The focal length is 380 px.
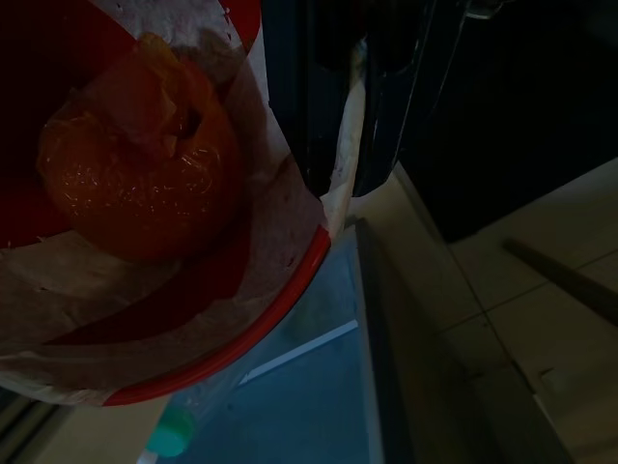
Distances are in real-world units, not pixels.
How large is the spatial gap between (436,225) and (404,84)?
761 millimetres

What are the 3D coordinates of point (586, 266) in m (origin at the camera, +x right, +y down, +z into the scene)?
(0.593, 0.060, 0.815)

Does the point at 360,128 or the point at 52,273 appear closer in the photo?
the point at 360,128

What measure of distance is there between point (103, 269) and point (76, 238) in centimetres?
2.0

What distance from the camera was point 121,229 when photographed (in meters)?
0.144

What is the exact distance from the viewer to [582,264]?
2.666 feet

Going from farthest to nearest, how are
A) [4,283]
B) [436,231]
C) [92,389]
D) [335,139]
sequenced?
[436,231]
[4,283]
[92,389]
[335,139]

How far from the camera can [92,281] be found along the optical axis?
0.167 m

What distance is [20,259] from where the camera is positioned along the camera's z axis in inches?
6.40

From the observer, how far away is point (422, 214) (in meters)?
0.776

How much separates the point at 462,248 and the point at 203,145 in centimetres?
75.8

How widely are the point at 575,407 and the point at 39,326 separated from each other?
115.8 centimetres

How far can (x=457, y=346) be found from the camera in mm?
895

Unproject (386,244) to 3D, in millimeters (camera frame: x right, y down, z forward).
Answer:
(161, 12, 805)

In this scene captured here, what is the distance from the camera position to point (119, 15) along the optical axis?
0.564 feet

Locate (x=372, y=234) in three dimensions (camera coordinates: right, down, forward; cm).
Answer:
(12.4, -0.7, 76.4)

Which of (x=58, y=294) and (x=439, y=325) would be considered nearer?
(x=58, y=294)

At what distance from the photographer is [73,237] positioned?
17.4 cm

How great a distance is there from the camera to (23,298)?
0.500 ft

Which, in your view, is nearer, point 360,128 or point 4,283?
point 360,128

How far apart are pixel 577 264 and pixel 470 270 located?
22.8 cm

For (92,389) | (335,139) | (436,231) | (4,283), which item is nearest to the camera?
(335,139)

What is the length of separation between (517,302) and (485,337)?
0.362ft
